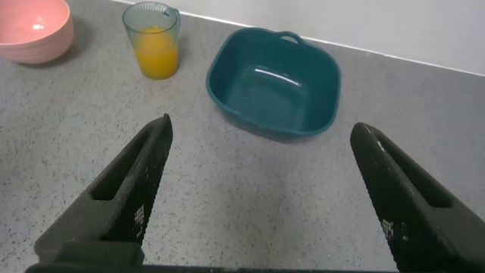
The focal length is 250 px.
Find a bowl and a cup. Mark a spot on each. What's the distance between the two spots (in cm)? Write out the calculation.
Bowl: pixel (32, 31), depth ≈ 45.5 cm
Cup: pixel (152, 40), depth ≈ 38.8 cm
Gap in the image plane ≈ 25.4 cm
Depth gap = 45.5 - 38.8 = 6.7 cm
Straight-line distance = √(gap in the image plane² + depth gap²) = √(25.4² + 6.7²) = 26.3 cm
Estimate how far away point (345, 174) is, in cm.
41.6
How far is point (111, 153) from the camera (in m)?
0.380
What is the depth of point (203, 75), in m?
0.490
